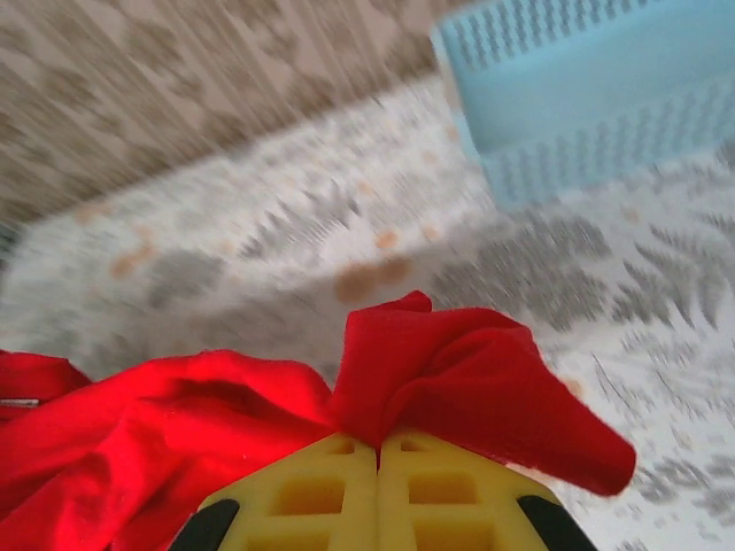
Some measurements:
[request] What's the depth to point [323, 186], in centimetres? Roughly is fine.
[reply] Approx. 53 cm.
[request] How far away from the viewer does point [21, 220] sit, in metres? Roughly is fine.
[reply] Approx. 0.79 m.
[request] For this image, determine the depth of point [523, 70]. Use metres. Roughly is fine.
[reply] Approx. 0.49 m.
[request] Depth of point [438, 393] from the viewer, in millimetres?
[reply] Approx. 96 mm.
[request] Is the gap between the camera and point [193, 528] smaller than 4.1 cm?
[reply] No.
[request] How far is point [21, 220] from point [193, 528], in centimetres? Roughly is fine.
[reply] Approx. 96 cm.
